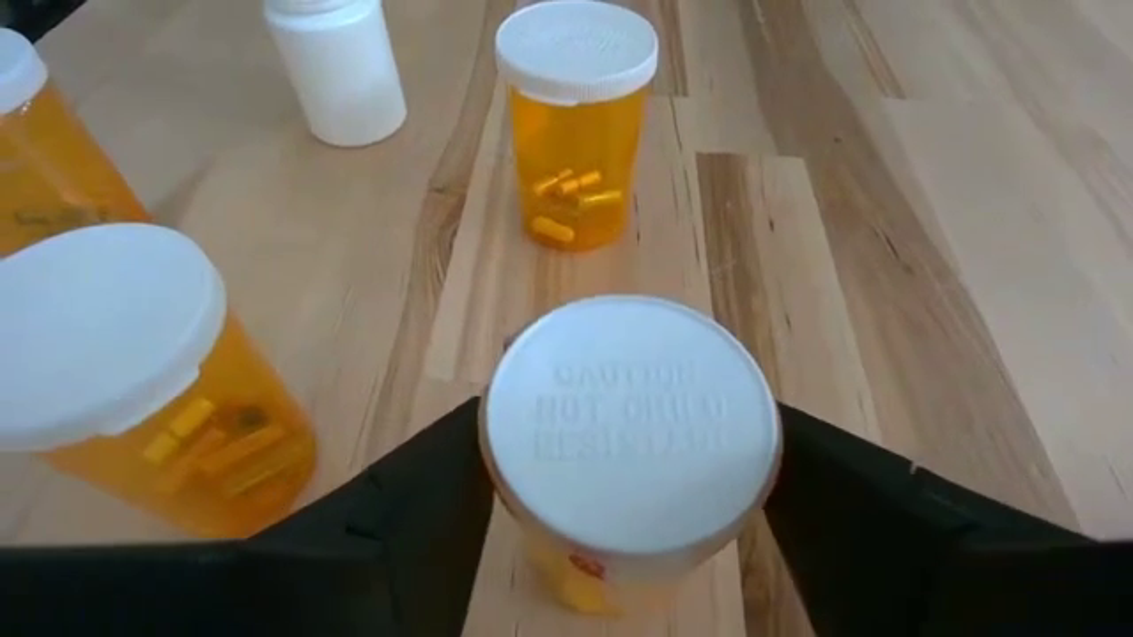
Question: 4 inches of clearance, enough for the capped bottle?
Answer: yes

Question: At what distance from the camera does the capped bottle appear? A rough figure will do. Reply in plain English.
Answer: It's roughly 3 inches from the lens.

